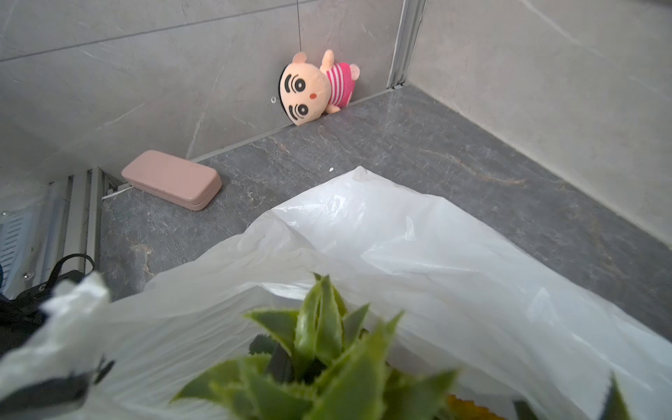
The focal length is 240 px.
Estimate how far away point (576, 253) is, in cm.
31.7
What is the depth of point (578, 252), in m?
0.32
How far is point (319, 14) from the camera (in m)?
0.47
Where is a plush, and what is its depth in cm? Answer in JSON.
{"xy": [316, 91], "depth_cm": 48.0}
